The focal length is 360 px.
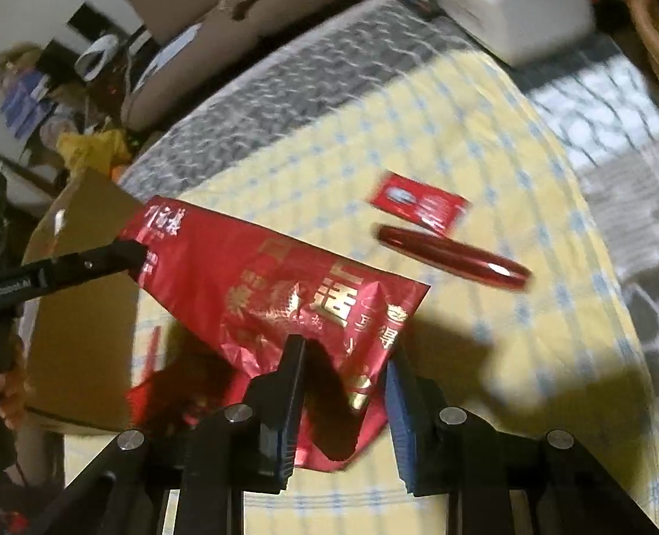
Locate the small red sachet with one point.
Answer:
(420, 206)

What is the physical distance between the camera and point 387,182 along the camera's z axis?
0.289 meters

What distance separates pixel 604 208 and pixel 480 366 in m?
0.139

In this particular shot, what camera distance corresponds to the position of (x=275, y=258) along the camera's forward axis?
14.2 centimetres

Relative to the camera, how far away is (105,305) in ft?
1.270

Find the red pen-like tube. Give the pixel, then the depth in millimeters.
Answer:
(454, 259), 225 millimeters

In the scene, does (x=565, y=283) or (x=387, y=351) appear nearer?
(x=387, y=351)

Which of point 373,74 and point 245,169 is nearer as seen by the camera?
point 373,74

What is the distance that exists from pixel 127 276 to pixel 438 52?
1.576ft

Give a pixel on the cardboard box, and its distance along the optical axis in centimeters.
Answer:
(79, 307), 35.0 centimeters

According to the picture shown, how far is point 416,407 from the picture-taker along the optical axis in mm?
83

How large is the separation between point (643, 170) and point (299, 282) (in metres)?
0.254

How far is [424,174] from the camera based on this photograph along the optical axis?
281mm

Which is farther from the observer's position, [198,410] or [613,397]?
[198,410]

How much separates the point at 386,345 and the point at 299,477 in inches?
7.25

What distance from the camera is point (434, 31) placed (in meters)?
0.358

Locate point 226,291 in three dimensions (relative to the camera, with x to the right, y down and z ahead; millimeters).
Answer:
(-43, 10, 146)

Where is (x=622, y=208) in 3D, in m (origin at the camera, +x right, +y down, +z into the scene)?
(0.200, -0.038, 0.184)

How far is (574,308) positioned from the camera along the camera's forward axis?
0.180 m

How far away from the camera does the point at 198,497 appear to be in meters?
0.052
